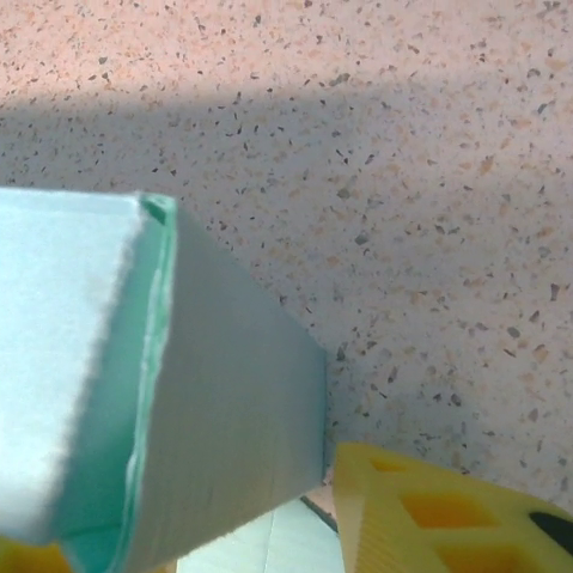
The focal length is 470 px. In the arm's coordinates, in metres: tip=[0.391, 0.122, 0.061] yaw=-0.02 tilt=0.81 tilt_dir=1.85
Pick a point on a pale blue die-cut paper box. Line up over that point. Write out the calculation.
Pale blue die-cut paper box: pixel (89, 385)
Where the gripper would land: (258, 465)
Error right in the image ≈ -0.001 m
Error up in the image ≈ 0.010 m
Image right, in the arm's axes = (cos(yaw), sin(yaw)) = (cos(-0.02), sin(-0.02)) = (1.000, -0.020)
Image up, in the arm's axes = (-sin(yaw), cos(yaw)) = (0.020, 1.000)
Move = error right · image right + error up · image up = -0.001 · (1.000, -0.020) + 0.010 · (0.020, 1.000) = (-0.001, 0.010) m
New position = tip + move = (0.391, 0.122) + (-0.001, 0.010) = (0.390, 0.132) m
Length of the move = √((-0.001)² + 0.010²) = 0.010 m
Lined up already (within 0.02 m)? 0.010 < 0.02, so yes
